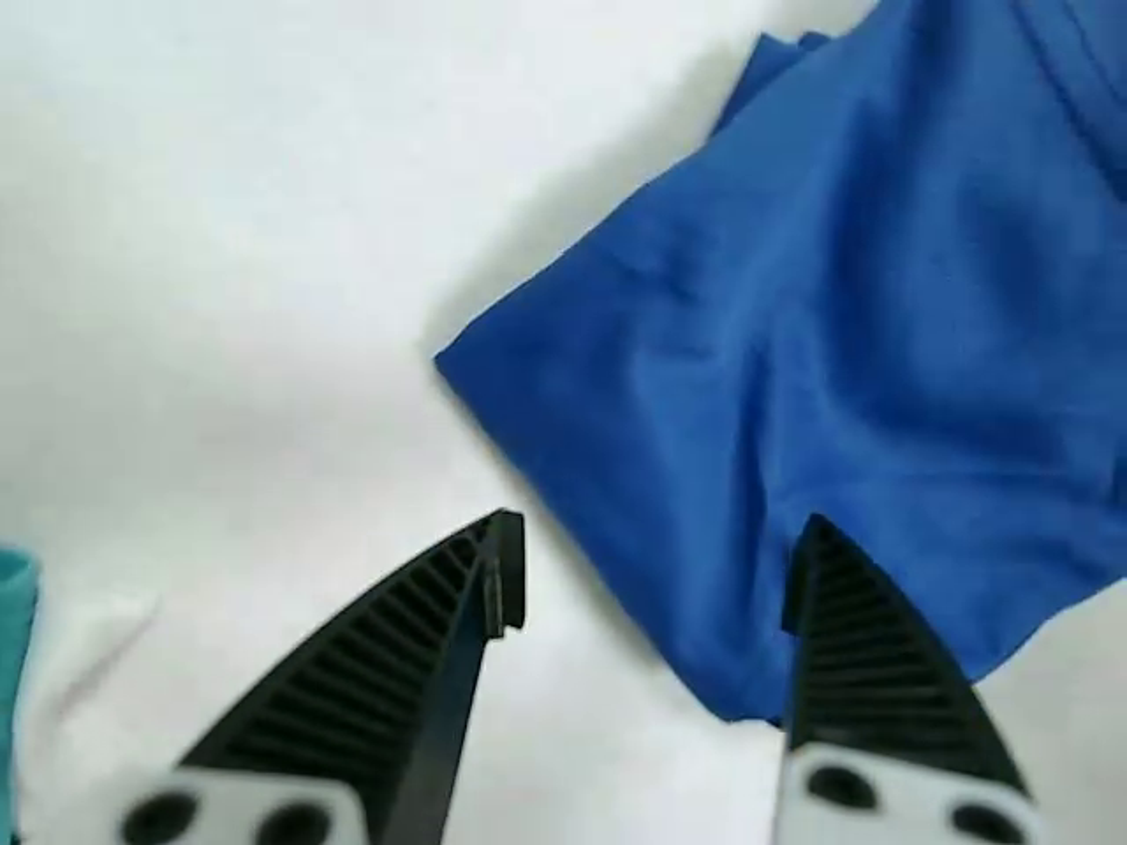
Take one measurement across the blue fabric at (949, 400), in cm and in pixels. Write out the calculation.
Actual span ≈ 15.2 cm
Endpoints: (726, 115), (1097, 589)
Span in pixels = √((1097 - 726)² + (589 - 115)²) = 602 px
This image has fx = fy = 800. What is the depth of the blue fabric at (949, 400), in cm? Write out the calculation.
Depth = focal length · actual span / span in pixels = 800 · 15.2 / 602 = 20.2 cm
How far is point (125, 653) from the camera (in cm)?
22.6
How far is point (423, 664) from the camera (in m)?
0.096
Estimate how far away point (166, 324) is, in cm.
19.3
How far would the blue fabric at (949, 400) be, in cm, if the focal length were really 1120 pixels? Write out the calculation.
Depth = focal length · actual span / span in pixels = 1120 · 15.2 / 602 = 28.3 cm
